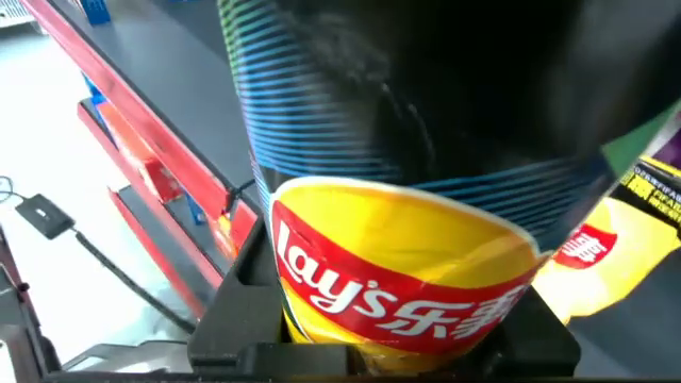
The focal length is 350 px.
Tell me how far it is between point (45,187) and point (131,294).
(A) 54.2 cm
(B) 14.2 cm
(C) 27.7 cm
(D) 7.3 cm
A
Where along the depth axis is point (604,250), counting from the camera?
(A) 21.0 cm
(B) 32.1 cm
A
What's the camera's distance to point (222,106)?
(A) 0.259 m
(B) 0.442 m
B
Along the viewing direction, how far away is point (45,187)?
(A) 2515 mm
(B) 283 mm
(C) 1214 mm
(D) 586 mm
C
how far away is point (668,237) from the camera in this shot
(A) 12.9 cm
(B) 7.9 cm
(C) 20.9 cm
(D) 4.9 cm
C
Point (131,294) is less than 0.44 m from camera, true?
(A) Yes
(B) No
B
